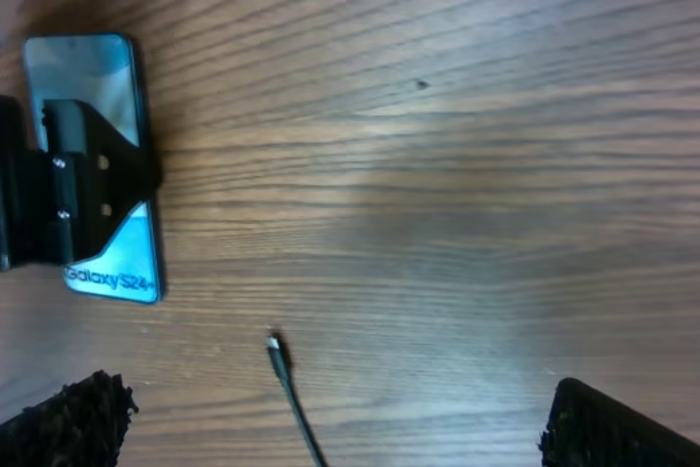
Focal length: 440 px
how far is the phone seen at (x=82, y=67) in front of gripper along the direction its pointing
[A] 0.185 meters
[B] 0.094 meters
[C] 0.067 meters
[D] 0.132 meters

A

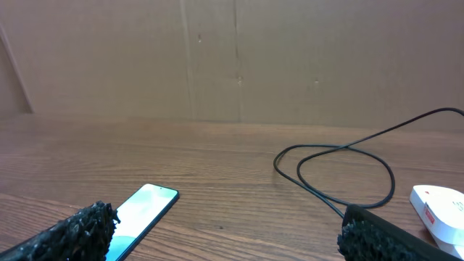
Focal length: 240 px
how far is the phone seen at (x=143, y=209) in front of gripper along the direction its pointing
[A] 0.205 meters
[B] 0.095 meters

A

